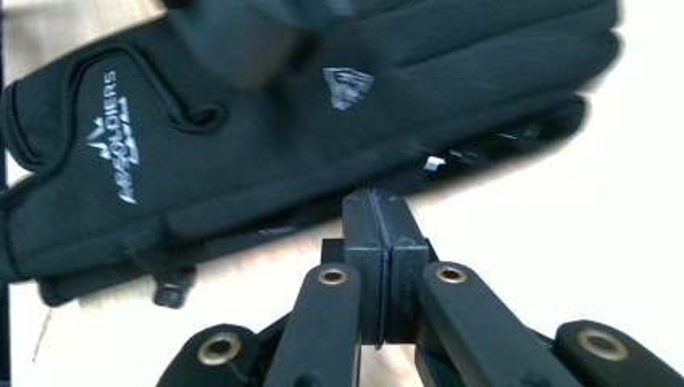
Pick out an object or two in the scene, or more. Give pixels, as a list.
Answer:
- glove (283, 121)

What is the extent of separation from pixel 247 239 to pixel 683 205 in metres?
0.140

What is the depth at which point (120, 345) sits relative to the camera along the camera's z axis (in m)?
0.116

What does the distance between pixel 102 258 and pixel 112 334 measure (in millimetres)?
26

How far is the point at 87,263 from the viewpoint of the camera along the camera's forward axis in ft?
0.387

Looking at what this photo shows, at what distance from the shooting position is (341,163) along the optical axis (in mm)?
114

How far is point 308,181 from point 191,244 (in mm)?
46

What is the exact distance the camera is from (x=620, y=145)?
4.72 inches

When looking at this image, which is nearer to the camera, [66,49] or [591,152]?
[591,152]

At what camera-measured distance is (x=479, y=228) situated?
115mm

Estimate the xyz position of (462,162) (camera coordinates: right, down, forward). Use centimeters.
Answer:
(4.3, -1.1, 12.5)

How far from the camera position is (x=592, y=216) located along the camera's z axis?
111 mm

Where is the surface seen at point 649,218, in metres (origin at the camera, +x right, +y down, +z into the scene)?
(0.096, 0.008, 0.108)

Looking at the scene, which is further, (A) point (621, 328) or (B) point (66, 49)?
(B) point (66, 49)

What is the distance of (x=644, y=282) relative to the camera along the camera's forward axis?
10.1 cm

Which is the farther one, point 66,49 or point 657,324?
point 66,49

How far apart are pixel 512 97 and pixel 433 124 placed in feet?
0.093

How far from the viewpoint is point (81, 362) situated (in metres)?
0.115
